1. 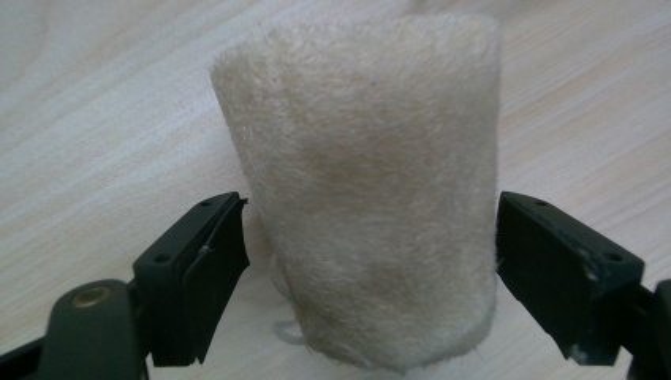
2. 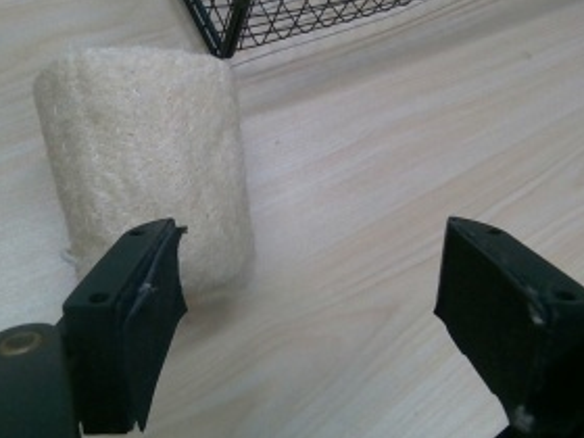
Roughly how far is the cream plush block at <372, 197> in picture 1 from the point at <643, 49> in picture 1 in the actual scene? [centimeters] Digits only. 15
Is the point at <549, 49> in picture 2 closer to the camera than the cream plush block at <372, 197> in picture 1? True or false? false
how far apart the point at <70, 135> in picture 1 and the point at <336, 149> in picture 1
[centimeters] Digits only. 10
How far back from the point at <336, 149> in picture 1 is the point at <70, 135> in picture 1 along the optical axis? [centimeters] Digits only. 5
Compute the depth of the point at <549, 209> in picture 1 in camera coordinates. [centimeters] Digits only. 8
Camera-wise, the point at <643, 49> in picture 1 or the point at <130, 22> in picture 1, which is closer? point at <130, 22> in picture 1
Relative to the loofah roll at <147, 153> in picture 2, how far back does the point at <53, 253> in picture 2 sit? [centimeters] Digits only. 4
